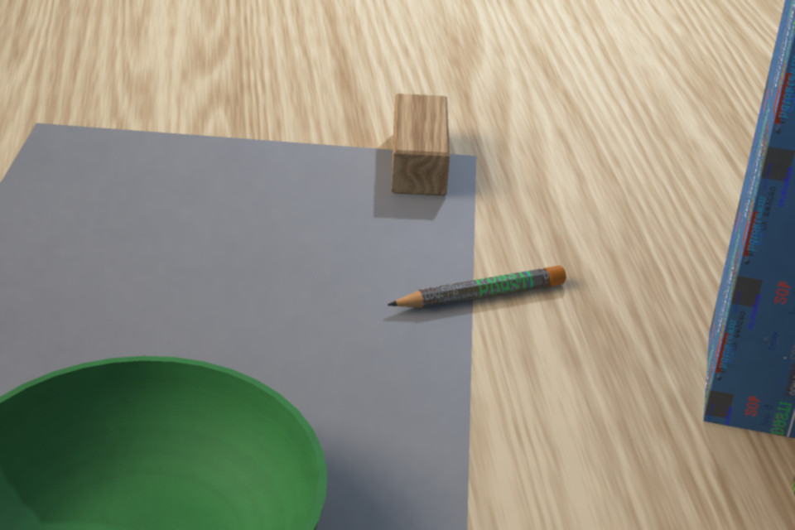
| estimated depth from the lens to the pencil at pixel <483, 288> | 0.629 metres |
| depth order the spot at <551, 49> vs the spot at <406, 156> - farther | the spot at <551, 49> |
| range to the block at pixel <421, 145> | 0.700 metres |
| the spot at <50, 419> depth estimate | 0.513 metres |
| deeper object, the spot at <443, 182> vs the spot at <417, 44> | the spot at <417, 44> |
